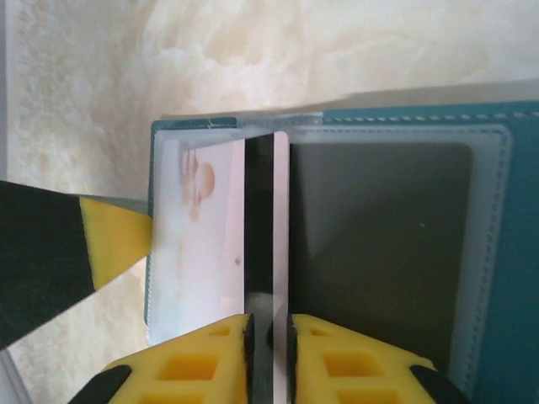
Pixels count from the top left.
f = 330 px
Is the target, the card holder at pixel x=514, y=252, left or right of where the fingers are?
Right.

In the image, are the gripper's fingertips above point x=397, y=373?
Yes.

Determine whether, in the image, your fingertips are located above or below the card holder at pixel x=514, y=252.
Below.

